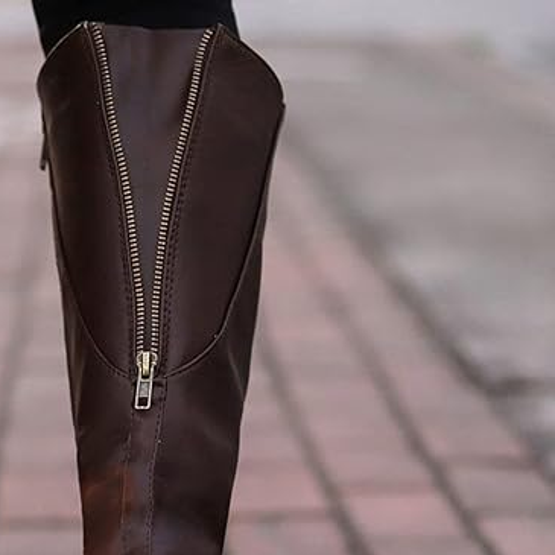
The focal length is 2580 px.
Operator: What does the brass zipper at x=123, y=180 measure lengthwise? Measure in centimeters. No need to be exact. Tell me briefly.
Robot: The maximum extent of the brass zipper at x=123, y=180 is roughly 20 cm.
